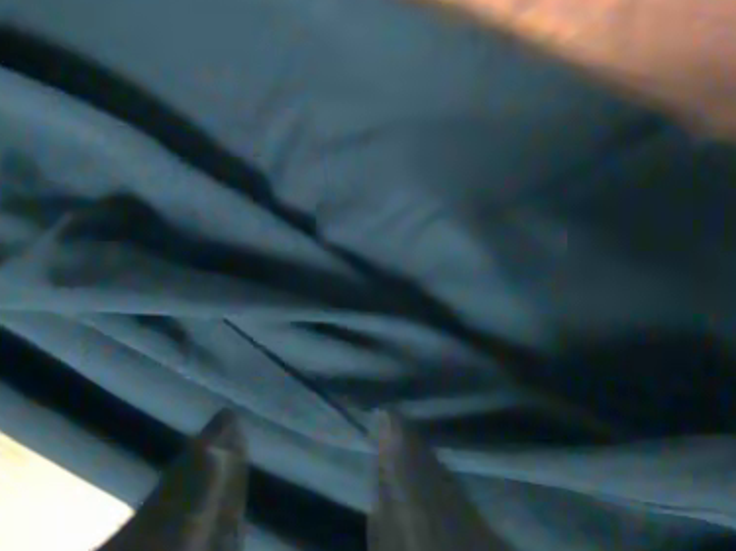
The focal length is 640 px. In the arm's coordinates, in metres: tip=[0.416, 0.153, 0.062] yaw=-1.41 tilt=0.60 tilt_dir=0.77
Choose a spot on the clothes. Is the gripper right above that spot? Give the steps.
Clothes: pixel (277, 189)
Spot straight below the gripper: (414, 377)
Offset right in the picture ≈ -0.040 m
Offset up in the picture ≈ 0.050 m
Picture right, in the arm's axes = (cos(yaw), sin(yaw)) = (cos(-1.41), sin(-1.41)) = (0.160, -0.987)
Picture up, in the arm's axes = (-sin(yaw), cos(yaw)) = (0.987, 0.160)
Move = offset right · picture right + offset up · picture up = -0.040 · (0.160, -0.987) + 0.050 · (0.987, 0.160) = (0.043, 0.047) m
Target = tip + move = (0.416, 0.153) + (0.043, 0.047) = (0.459, 0.200) m
Length of the move = √(0.043² + 0.047²) = 0.064 m
Lined up (within 0.02 m)? 0.064 ≥ 0.02, so no
